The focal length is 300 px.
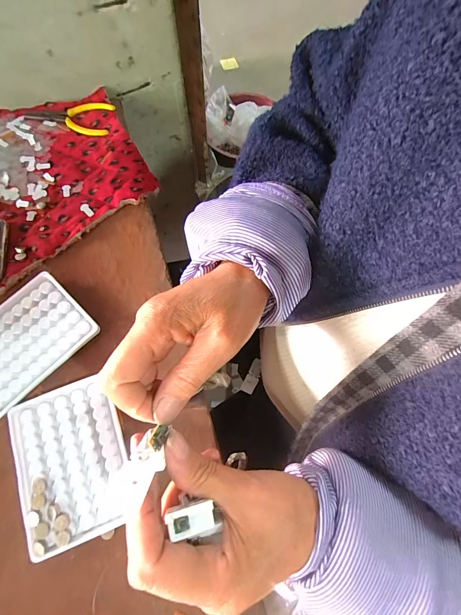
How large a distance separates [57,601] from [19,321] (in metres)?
0.250

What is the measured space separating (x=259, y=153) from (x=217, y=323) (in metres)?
0.180

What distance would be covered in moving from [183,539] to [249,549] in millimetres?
36

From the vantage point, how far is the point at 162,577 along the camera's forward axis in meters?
0.145

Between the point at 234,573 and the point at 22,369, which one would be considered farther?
the point at 22,369

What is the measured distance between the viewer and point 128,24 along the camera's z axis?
1.282 feet

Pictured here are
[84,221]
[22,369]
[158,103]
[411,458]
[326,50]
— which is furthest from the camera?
[158,103]

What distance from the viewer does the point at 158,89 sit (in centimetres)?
47.5

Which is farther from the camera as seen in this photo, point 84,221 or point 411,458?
point 84,221

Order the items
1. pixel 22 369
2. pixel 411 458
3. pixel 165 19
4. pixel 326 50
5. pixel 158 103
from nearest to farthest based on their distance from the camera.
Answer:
1. pixel 411 458
2. pixel 326 50
3. pixel 22 369
4. pixel 165 19
5. pixel 158 103

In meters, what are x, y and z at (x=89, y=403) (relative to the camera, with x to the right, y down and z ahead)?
(-0.137, 0.092, 0.293)

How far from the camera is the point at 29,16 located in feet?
1.131

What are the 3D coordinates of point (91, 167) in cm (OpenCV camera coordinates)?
(-18.1, -18.1, 39.2)

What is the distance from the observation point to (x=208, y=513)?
16.7 cm

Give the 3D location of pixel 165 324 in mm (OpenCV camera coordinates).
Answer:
(-38, 10, 177)

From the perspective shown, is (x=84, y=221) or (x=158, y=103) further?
(x=158, y=103)

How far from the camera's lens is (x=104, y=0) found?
14.31 inches

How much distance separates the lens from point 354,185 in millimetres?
200

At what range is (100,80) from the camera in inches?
17.36

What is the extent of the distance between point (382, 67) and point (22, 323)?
0.376 meters

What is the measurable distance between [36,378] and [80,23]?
42.9cm

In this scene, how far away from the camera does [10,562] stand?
254 mm

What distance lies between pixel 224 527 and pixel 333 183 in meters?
0.232
